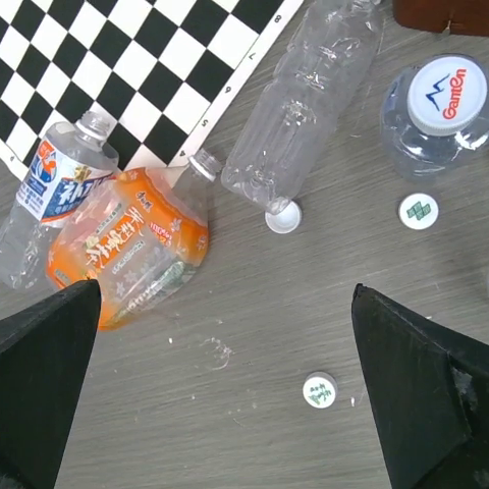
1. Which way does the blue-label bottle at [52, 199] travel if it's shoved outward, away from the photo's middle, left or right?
left
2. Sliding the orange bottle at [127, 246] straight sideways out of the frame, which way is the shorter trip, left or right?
left
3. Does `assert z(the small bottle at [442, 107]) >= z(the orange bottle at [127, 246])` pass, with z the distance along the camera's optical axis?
no
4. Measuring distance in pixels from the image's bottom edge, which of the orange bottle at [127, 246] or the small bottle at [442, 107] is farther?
the small bottle
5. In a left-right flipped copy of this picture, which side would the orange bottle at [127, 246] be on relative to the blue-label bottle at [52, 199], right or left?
left
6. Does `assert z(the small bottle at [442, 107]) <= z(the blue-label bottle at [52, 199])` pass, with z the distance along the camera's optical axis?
yes
